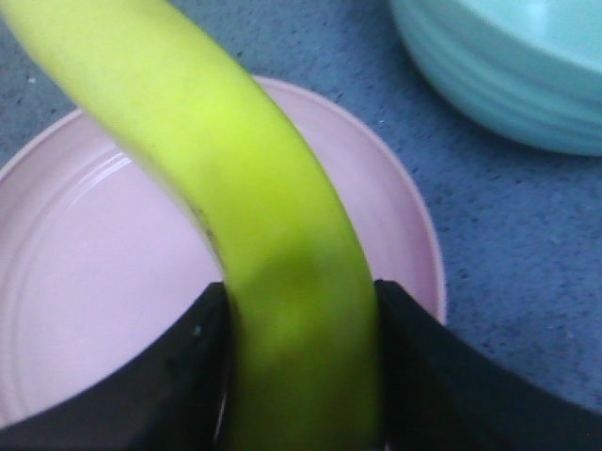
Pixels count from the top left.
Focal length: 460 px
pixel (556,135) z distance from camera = 16.4 centimetres.
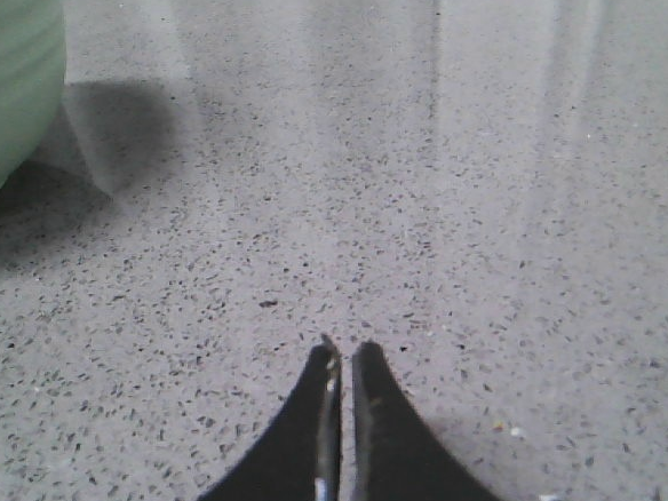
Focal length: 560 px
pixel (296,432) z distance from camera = 8.2 centimetres.
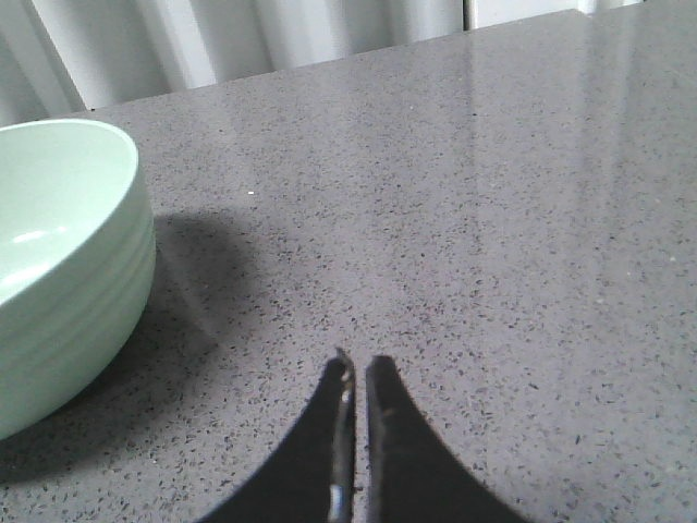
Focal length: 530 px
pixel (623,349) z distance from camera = 23.9 centimetres.
